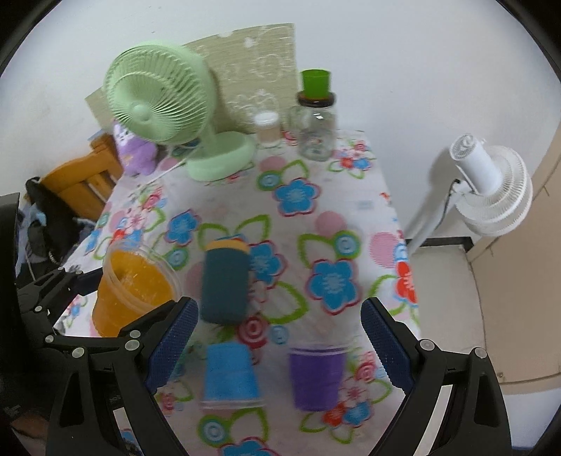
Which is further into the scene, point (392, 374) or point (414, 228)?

point (414, 228)

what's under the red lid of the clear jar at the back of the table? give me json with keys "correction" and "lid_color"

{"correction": "the clear jar's lid is green, not red", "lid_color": "green"}

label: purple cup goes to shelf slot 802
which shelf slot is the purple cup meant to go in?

it goes in shelf slot 802.

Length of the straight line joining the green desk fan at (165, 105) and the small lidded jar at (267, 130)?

24.5 centimeters

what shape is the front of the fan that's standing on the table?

round, like a disc

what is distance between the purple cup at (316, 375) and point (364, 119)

56.3 centimeters

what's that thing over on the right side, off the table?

it's a white fan.

